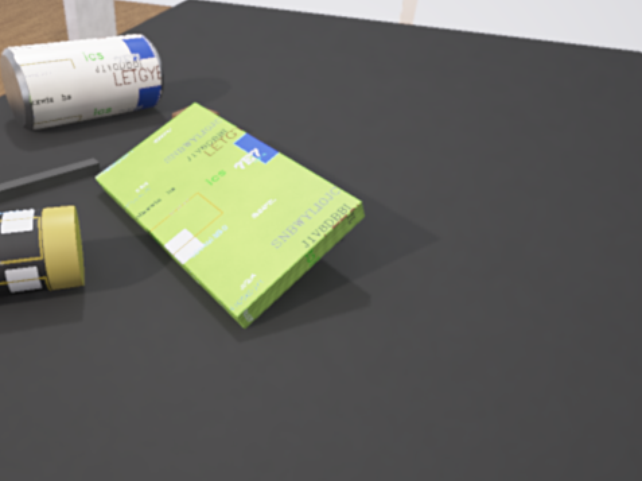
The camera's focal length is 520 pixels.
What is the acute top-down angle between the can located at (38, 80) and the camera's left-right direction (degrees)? 43
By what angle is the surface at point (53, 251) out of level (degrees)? 58
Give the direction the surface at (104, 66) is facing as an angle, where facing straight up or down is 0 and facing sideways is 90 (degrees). 55
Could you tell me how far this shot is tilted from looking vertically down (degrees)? 55
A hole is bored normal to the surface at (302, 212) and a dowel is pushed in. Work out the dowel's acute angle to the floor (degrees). 64
